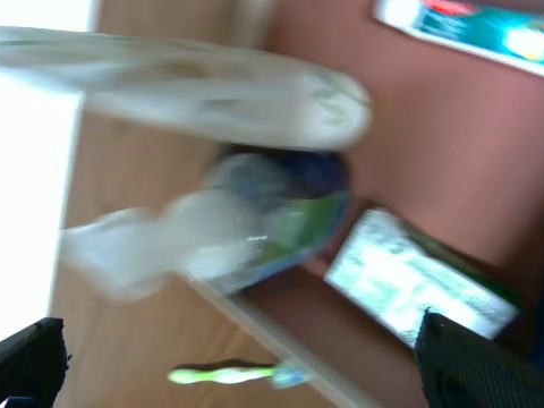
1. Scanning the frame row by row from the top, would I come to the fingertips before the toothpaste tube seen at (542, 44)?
no
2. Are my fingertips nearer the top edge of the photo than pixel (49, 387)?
yes
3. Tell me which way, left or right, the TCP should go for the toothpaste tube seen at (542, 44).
right
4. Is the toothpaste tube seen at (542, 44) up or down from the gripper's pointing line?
up
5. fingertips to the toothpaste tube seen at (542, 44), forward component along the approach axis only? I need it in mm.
112 millimetres
